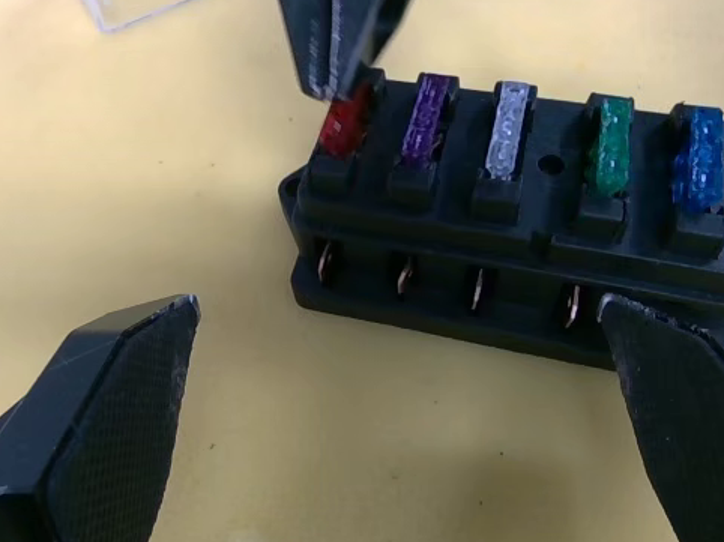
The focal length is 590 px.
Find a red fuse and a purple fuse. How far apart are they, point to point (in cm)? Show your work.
Red fuse: at (341, 132), depth ≈ 11.0 cm
Purple fuse: at (419, 144), depth ≈ 10.5 cm
Gap across the image ≈ 1.4 cm
Depth gap = 11.0 - 10.5 = 0.5 cm
Straight-line distance = √(gap across the image² + depth gap²) = √(1.4² + 0.5²) = 1.5 cm
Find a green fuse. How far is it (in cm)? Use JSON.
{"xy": [609, 156], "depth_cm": 10.2}
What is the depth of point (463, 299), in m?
0.117
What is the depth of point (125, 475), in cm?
7.0
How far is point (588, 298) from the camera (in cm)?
11.0
